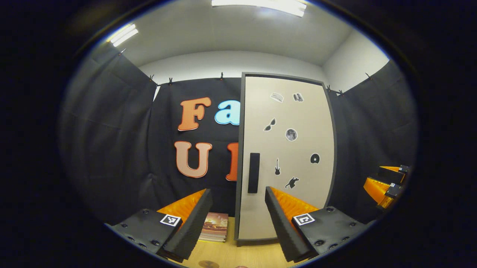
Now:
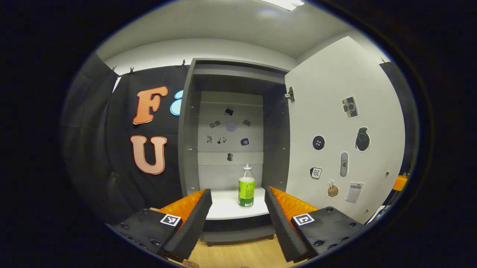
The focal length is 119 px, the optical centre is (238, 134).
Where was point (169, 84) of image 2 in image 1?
[211, 95]
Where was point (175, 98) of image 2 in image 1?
[219, 108]
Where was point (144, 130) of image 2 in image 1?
[189, 136]
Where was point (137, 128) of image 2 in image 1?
[182, 135]
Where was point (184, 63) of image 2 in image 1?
[222, 76]
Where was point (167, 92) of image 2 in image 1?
[210, 102]
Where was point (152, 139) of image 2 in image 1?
[197, 145]
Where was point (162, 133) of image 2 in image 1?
[207, 140]
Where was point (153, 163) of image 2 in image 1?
[196, 167]
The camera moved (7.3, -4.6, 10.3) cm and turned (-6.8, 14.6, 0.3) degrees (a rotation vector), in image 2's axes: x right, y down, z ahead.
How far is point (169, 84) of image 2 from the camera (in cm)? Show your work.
In image 1: (211, 95)
Lens distortion: too large to triangulate
Depth ≈ 75.8 cm
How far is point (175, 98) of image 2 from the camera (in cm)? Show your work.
In image 1: (219, 108)
Lens distortion: too large to triangulate
Depth ≈ 75.8 cm
